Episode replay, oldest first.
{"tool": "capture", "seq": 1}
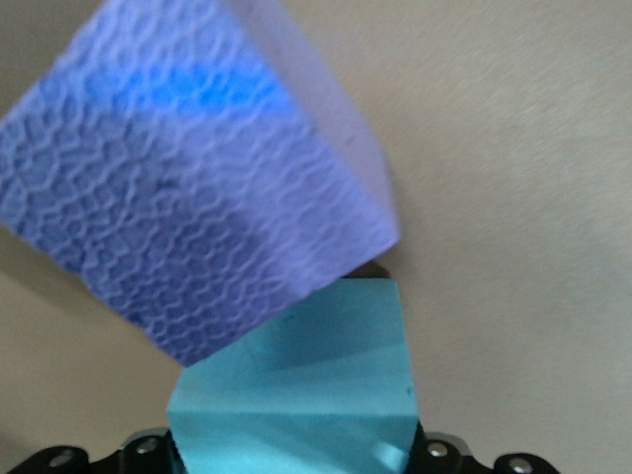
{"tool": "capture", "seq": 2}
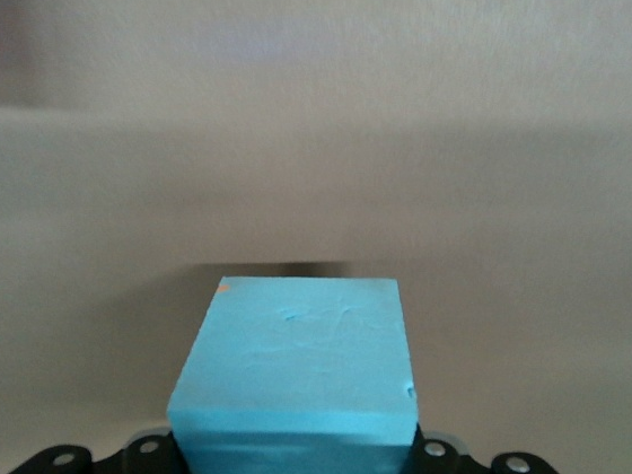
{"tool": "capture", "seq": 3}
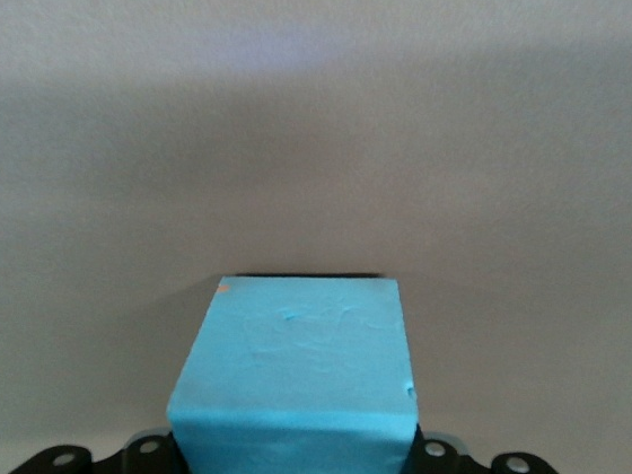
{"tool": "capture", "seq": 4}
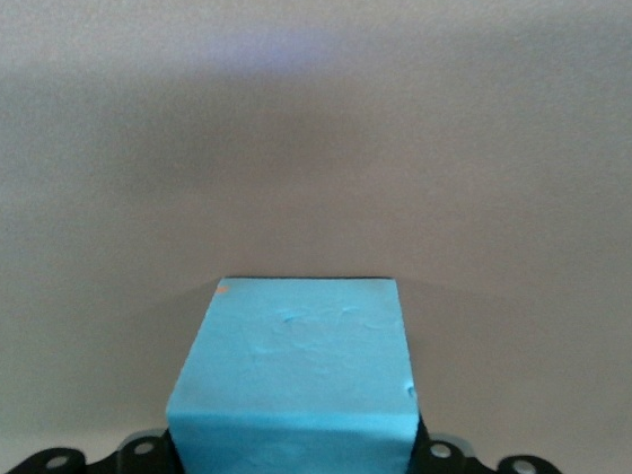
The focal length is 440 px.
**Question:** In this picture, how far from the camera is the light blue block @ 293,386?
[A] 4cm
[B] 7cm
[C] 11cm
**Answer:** C

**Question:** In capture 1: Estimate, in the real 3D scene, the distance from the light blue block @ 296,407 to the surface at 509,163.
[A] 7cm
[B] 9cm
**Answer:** B

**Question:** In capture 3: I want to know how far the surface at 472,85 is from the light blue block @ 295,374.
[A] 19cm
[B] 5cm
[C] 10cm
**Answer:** C

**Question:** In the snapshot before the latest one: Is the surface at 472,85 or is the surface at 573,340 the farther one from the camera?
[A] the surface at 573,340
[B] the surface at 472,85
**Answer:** A

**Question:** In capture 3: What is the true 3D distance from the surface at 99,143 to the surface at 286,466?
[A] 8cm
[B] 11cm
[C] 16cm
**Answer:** B

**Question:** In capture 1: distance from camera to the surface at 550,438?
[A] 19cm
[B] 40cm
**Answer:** A

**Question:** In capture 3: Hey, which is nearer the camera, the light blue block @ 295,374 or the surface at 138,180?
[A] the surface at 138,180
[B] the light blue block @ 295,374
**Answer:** B

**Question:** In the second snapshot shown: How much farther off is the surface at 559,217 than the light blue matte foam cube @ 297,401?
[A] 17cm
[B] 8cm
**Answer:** B

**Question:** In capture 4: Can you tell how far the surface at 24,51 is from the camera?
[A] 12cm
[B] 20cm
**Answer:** A

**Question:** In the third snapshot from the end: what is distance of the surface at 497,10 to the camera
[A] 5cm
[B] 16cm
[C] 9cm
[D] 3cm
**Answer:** B

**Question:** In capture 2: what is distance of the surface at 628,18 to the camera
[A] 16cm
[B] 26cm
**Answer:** A

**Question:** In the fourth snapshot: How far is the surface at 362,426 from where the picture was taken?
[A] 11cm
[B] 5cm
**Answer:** A

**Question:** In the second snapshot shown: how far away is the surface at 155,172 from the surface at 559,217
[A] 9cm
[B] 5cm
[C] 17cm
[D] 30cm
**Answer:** C

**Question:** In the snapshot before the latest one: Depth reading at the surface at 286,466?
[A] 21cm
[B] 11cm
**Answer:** B

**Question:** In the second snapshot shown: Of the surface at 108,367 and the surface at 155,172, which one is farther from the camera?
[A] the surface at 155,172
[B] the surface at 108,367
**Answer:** B

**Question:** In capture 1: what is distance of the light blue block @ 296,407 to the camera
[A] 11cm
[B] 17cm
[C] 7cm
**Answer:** A

